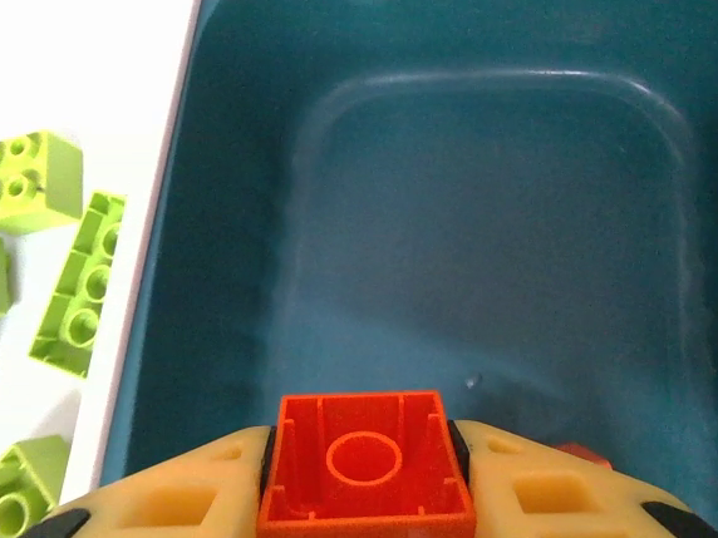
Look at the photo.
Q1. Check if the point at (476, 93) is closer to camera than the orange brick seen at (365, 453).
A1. No.

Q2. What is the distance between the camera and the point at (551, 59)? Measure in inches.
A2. 6.5 in.

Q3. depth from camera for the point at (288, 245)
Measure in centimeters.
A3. 17.3 cm from the camera.

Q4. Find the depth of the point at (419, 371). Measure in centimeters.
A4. The point at (419, 371) sits about 16.1 cm away.

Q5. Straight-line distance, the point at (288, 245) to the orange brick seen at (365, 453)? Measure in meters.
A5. Roughly 0.099 m.

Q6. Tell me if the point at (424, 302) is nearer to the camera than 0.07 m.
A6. No.

